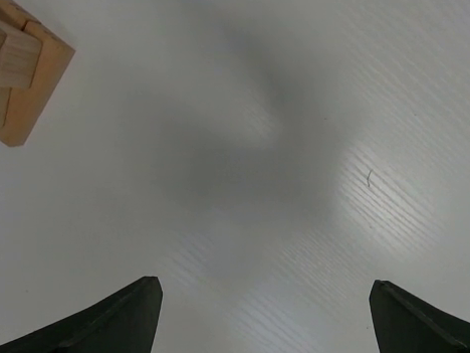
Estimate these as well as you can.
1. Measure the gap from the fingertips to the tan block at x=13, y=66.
19.3 centimetres.
